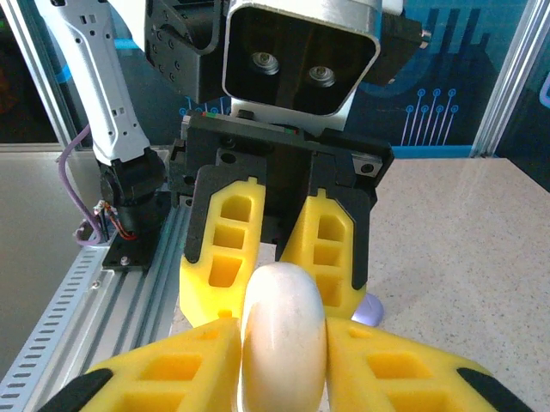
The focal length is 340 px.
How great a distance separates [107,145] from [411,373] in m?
0.474

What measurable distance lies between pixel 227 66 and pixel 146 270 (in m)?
0.455

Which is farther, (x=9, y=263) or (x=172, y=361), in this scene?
(x=9, y=263)

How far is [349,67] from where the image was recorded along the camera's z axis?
9.8 centimetres

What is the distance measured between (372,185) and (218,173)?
0.264 feet

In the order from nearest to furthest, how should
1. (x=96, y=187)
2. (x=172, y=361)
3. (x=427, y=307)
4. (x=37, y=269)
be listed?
(x=172, y=361) → (x=427, y=307) → (x=37, y=269) → (x=96, y=187)

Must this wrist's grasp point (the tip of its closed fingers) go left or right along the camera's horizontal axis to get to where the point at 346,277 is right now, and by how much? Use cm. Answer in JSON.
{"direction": "right", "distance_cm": 2.4}

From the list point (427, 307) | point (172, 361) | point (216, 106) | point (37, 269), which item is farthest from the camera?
point (216, 106)

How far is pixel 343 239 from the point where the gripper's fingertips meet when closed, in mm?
47

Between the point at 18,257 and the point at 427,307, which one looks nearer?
the point at 427,307

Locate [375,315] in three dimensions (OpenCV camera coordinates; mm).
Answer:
(125, 133, 419)

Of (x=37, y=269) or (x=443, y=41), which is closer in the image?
(x=37, y=269)

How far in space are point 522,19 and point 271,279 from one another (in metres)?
0.894

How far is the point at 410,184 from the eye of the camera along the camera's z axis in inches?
27.54

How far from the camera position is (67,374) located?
1.224 ft

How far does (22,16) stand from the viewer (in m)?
0.610

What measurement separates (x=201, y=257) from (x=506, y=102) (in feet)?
2.982

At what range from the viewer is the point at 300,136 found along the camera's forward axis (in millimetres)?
144

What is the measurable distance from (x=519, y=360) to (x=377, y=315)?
0.168m

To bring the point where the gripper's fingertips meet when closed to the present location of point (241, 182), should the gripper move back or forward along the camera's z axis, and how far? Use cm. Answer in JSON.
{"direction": "forward", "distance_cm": 3.2}

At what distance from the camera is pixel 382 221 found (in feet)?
1.970

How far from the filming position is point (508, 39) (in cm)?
71.9

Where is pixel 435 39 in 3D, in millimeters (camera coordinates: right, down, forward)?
(346, -369, 725)

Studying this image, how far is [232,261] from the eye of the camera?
11.5cm

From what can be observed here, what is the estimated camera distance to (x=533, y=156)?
0.724 meters

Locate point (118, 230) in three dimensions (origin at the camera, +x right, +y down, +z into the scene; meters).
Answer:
(-0.247, 0.033, 0.523)

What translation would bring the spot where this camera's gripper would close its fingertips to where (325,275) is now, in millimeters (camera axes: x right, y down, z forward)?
(16, -11, 26)
